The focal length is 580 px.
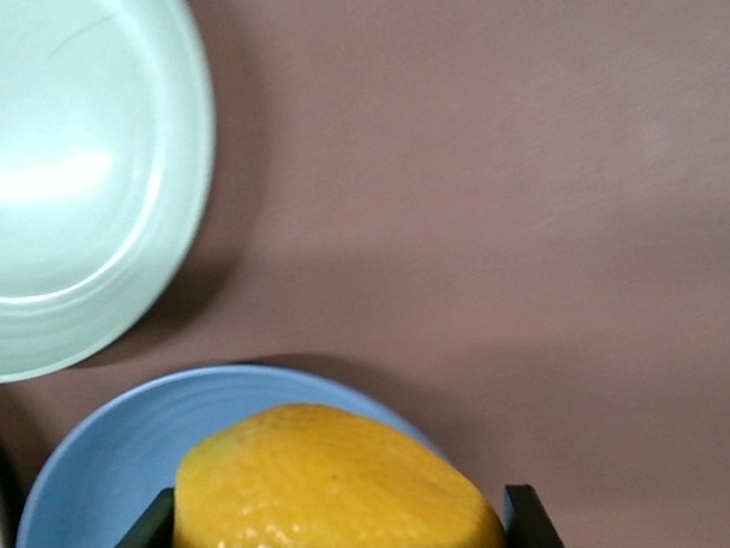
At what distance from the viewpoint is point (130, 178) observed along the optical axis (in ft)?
0.766

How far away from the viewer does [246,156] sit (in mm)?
236

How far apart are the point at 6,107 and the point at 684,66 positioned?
266mm

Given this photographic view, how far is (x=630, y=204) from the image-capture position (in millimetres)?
221

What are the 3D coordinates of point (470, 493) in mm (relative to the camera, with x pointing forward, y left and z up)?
(134, -25, -52)

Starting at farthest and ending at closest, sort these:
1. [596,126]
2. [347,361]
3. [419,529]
1. [347,361]
2. [596,126]
3. [419,529]

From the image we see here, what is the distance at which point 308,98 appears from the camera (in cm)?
23.1

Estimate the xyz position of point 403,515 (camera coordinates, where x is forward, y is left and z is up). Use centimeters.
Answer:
(12.1, -0.8, -5.1)

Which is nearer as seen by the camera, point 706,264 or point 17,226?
point 706,264

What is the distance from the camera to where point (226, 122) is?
236 mm

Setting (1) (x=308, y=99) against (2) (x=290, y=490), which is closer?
(2) (x=290, y=490)

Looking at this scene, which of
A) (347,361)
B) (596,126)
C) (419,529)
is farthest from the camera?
(347,361)

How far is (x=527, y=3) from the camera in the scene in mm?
218

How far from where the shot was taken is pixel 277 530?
4.62 inches

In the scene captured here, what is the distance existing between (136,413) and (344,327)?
92 millimetres

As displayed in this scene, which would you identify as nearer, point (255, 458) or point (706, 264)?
point (255, 458)

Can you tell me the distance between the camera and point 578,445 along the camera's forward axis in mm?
234

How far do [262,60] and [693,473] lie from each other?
0.794ft

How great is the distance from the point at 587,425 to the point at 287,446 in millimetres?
149

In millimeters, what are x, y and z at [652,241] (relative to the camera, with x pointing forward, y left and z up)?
(222, -113, 13)

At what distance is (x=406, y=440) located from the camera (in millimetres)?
143

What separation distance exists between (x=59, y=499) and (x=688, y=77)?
30.0 centimetres

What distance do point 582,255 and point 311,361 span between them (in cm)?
11.8
